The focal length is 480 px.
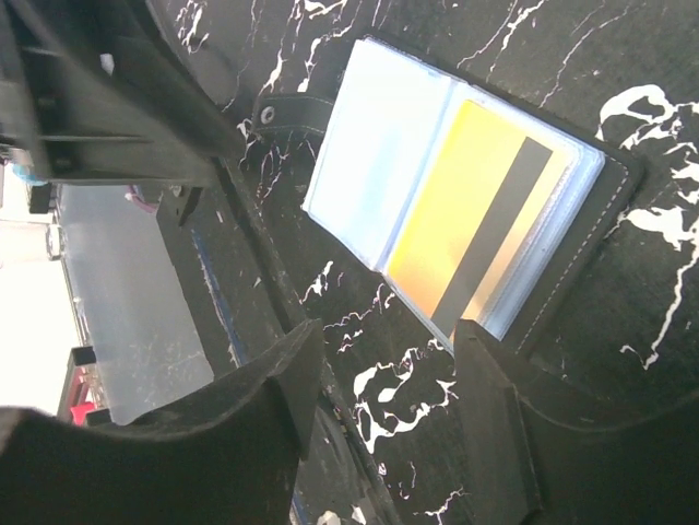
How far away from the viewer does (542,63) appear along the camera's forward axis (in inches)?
6.61

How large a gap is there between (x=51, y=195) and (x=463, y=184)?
0.972 meters

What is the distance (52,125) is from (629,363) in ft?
0.890

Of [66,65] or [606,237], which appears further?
[66,65]

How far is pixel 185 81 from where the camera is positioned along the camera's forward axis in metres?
0.275

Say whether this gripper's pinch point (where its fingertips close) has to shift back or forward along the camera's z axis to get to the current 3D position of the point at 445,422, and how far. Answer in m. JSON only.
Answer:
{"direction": "forward", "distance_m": 0.067}

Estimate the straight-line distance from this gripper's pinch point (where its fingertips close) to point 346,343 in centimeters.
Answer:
12.5

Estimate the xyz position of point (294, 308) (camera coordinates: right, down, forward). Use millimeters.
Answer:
(-35, 30, 313)

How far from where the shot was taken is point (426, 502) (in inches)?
8.99

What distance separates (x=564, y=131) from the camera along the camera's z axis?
0.163 m

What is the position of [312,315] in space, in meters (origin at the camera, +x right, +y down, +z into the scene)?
(-0.022, 0.033, 0.294)

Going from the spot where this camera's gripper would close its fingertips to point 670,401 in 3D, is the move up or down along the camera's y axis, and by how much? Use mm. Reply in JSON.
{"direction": "down", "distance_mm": 24}

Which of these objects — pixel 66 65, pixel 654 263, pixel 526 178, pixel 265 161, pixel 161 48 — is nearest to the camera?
pixel 654 263

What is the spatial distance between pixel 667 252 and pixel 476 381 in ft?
0.273

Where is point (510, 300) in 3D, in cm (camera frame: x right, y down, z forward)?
(6.3, 1.5, 18.0)

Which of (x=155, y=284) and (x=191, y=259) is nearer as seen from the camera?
(x=191, y=259)

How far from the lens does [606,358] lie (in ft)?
0.511

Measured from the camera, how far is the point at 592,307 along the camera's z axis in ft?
0.520

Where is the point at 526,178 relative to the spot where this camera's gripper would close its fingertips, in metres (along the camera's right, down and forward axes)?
(0.052, -0.051, 0.018)

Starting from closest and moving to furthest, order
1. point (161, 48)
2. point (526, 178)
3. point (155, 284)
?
point (526, 178) → point (161, 48) → point (155, 284)

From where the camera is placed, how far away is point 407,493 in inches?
9.37

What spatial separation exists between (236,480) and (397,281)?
0.519 feet

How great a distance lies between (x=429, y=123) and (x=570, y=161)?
6.7cm

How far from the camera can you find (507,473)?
7.9 cm

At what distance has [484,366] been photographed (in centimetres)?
9.8

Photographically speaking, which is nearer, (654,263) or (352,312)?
(654,263)

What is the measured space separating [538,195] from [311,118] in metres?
0.160
